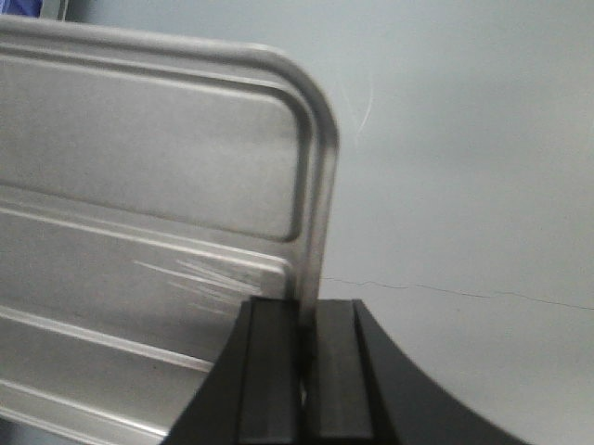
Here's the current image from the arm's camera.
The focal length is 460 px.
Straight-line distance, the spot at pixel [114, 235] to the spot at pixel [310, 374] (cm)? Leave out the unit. 7.0
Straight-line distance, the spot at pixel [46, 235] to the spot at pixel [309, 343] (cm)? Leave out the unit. 8.4
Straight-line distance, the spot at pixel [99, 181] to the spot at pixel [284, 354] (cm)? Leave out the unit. 7.1
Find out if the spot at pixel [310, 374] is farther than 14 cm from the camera Nope.
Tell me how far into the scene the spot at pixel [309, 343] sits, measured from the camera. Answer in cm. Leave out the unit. 9.9
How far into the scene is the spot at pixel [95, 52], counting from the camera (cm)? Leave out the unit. 11.0
